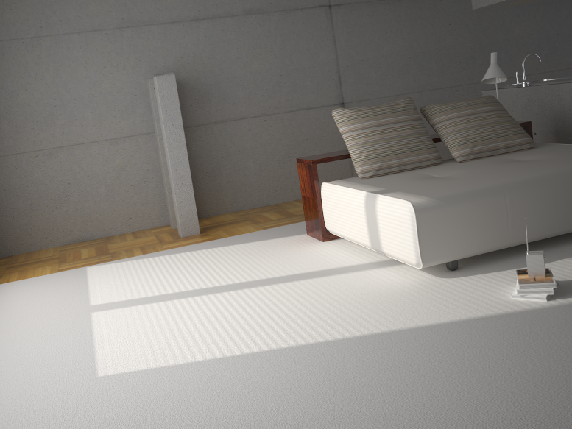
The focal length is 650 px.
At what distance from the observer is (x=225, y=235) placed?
652 centimetres

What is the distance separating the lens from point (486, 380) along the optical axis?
9.17 ft

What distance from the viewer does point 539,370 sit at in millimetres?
2810

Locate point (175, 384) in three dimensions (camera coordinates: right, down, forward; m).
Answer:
(-0.53, 0.81, 3.19)

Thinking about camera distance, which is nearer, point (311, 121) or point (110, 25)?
point (110, 25)

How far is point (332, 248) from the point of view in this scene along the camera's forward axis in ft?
17.7

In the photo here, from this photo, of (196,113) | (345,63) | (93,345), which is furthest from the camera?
(345,63)

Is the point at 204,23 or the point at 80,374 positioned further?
the point at 204,23

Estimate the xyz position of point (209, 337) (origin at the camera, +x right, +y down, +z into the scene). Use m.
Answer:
(-0.44, 0.70, 3.76)

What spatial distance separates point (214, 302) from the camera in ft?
14.4

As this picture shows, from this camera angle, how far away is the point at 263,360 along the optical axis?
3.33m

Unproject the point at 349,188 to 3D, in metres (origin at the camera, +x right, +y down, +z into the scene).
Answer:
(0.49, -0.21, 5.01)

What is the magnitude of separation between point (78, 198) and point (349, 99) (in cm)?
348

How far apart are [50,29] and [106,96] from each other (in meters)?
0.93

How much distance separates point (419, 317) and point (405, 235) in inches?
29.2

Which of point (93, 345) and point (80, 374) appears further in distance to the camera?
point (93, 345)

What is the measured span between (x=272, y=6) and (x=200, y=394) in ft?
18.7

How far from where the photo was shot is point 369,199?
4660mm

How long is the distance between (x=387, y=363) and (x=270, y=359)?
1.96 ft

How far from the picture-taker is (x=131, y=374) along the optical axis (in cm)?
339

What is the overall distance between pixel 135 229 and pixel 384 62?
3733mm

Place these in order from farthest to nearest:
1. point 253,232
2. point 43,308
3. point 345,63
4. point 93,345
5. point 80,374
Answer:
point 345,63
point 253,232
point 43,308
point 93,345
point 80,374

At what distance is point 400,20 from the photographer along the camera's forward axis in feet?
26.9
